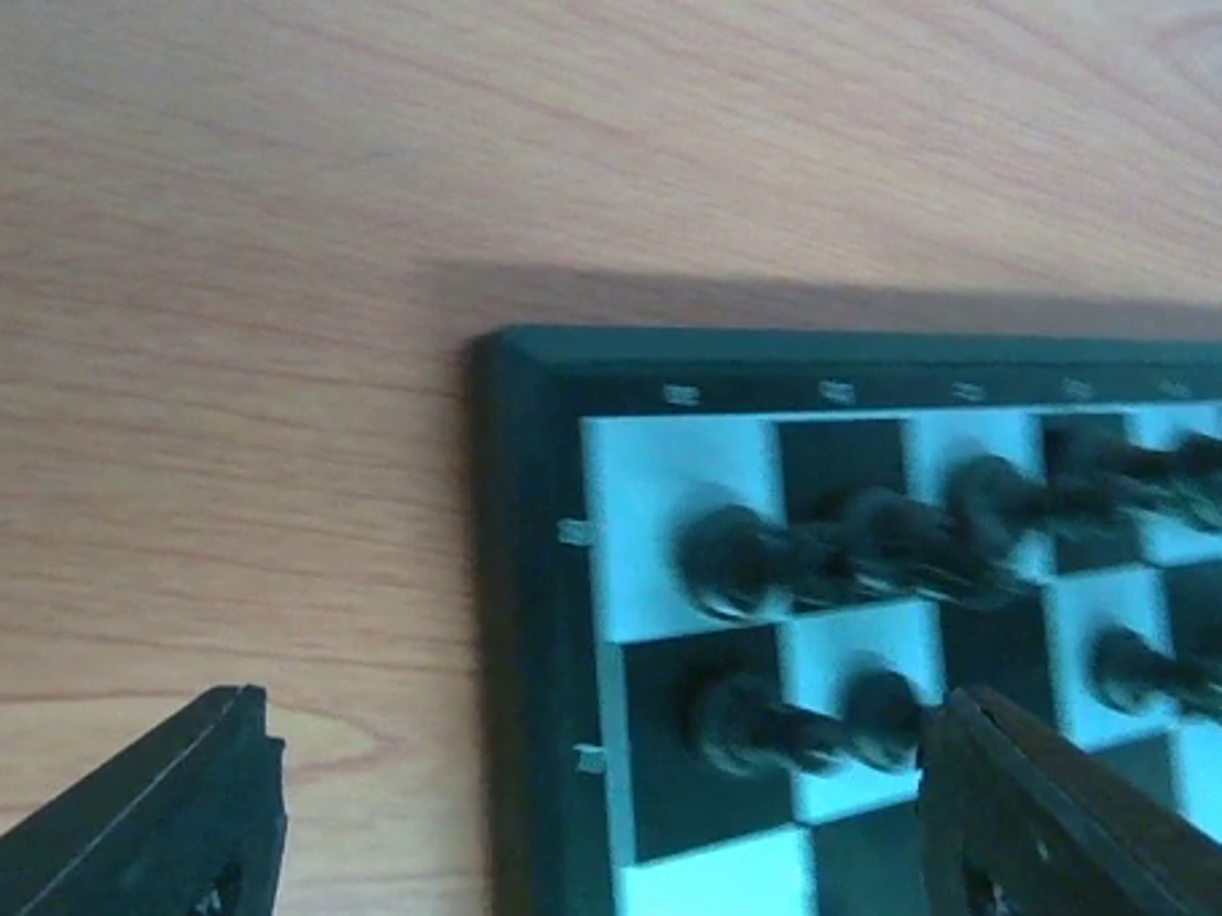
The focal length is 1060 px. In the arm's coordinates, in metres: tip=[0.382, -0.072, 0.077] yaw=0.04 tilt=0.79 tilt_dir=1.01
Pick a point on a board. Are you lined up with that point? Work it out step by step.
Board: at (664, 882)
Where the gripper would land, going straight down: (379, 692)
Error right in the image ≈ 0.038 m
Error up in the image ≈ -0.027 m
Image right, in the arm's axes = (cos(yaw), sin(yaw)) = (cos(0.04), sin(0.04)) = (0.999, 0.040)
Image up, in the arm's axes = (-sin(yaw), cos(yaw)) = (-0.040, 0.999)
Move = error right · image right + error up · image up = 0.038 · (0.999, 0.040) + (-0.027) · (-0.040, 0.999) = (0.039, -0.025) m
Target = tip + move = (0.382, -0.072) + (0.039, -0.025) = (0.421, -0.097) m
Length of the move = √(0.039² + (-0.025)²) = 0.046 m
Lined up (within 0.02 m)? 0.046 ≥ 0.02, so no
